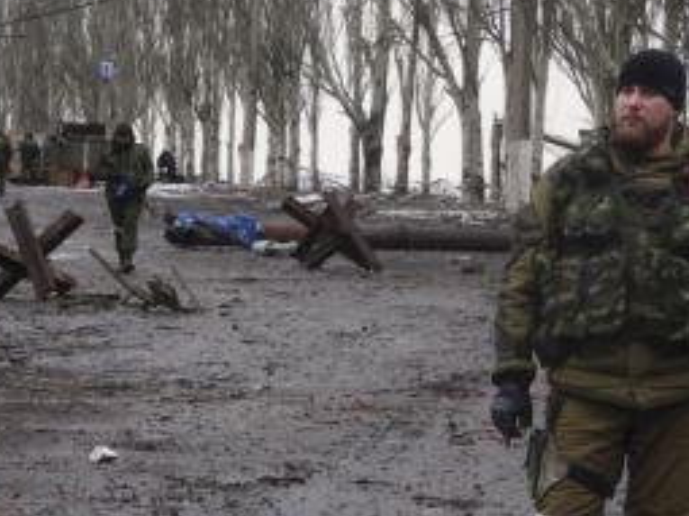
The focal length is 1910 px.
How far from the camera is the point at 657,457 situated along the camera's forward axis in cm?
467

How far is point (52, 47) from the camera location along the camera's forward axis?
64447 millimetres

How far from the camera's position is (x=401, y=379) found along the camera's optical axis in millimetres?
11705

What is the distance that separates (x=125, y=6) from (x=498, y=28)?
22279 mm

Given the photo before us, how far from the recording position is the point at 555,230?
186 inches

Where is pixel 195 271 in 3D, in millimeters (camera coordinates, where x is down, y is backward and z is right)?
(144, -20177, -1565)

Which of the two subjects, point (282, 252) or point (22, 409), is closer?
point (22, 409)

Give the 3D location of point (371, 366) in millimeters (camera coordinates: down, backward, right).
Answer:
(700, -12352, 175)

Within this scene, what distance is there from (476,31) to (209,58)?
51.4 feet

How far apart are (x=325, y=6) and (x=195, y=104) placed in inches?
404

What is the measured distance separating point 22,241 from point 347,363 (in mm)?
4878

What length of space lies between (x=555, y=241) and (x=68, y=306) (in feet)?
38.3

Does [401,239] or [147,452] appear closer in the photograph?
[147,452]

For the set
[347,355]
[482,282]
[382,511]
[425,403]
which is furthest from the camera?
[482,282]

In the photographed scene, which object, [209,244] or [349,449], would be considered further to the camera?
[209,244]

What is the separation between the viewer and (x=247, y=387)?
37.0 feet

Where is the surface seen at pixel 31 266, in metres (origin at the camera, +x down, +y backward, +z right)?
(0.07, -16.39, -2.68)

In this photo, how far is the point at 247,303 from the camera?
16554mm

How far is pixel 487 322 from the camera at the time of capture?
15.1 metres

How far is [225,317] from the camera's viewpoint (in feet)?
50.4

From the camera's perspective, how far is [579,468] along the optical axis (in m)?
4.61

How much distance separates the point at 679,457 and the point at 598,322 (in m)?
0.40

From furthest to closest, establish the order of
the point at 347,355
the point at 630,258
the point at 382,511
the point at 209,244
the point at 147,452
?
the point at 209,244 → the point at 347,355 → the point at 147,452 → the point at 382,511 → the point at 630,258
